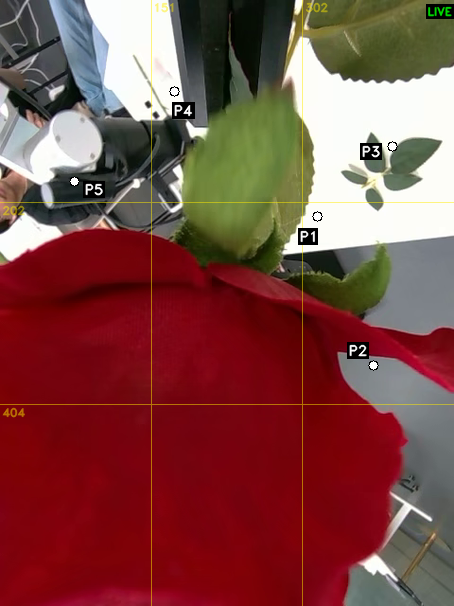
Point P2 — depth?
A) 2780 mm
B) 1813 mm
A) 2780 mm
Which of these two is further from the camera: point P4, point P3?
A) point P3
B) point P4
B) point P4
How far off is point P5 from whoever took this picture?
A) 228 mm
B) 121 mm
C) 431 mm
C) 431 mm
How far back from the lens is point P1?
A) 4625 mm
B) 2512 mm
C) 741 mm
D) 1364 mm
C) 741 mm
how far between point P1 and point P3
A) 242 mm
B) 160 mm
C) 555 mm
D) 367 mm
A) 242 mm
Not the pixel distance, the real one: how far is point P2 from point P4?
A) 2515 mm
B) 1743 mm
A) 2515 mm
